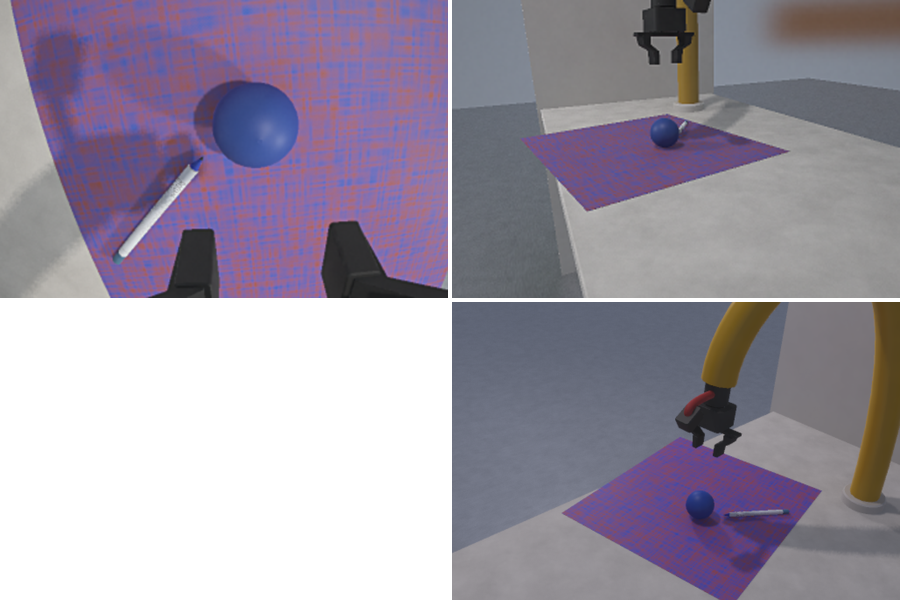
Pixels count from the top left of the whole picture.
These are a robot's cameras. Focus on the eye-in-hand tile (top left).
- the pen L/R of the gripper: left
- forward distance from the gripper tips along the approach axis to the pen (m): 0.142
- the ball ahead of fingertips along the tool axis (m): 0.102
